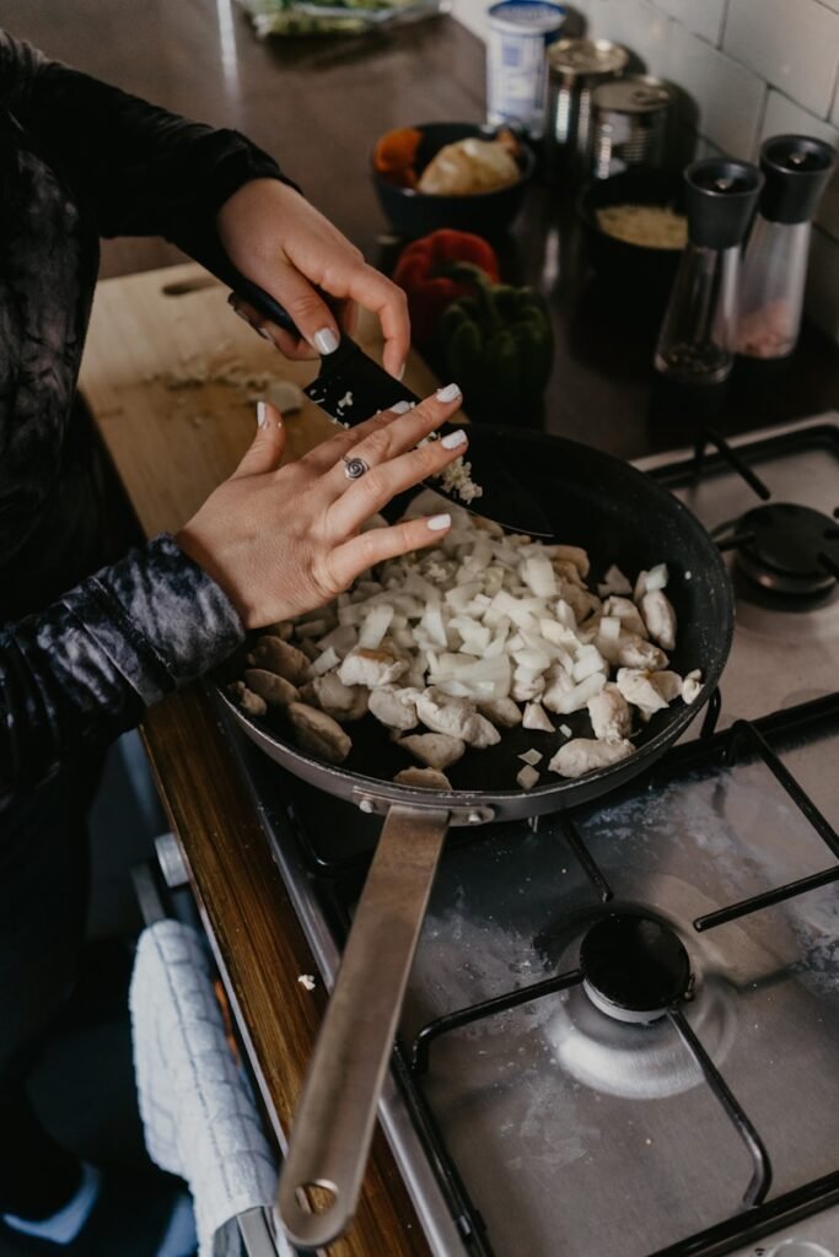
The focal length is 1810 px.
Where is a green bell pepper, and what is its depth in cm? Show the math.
Pixel: (496, 348)
Edge pixels: (477, 268), (514, 420)
Apparent size = √((514 - 477)² + (420 - 268)²) = 156 px
Real size ≈ 10.1 cm
Depth = focal length × real size / apparent size = 1810 × 10.1 / 156 = 117.2 cm
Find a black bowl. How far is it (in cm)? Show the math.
Pixel: (452, 208)
Edge pixels: (378, 198), (528, 182)
Apparent size = √((528 - 378)² + (198 - 182)²) = 151 px
Real size ≈ 10.8 cm
Depth = focal length × real size / apparent size = 1810 × 10.8 / 151 = 129.5 cm
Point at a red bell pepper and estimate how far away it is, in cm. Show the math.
Pixel: (435, 278)
Edge pixels: (412, 333), (469, 232)
Apparent size = √((469 - 412)² + (333 - 232)²) = 116 px
Real size ≈ 8.0 cm
Depth = focal length × real size / apparent size = 1810 × 8.0 / 116 = 124.8 cm
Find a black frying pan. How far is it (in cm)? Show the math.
Pixel: (473, 799)
Edge pixels: (278, 1208), (649, 479)
Apparent size = √((649 - 278)² + (1208 - 479)²) = 818 px
Real size ≈ 39.5 cm
Depth = focal length × real size / apparent size = 1810 × 39.5 / 818 = 87.4 cm
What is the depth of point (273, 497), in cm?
91.4
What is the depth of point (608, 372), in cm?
123.2
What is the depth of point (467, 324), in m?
1.161
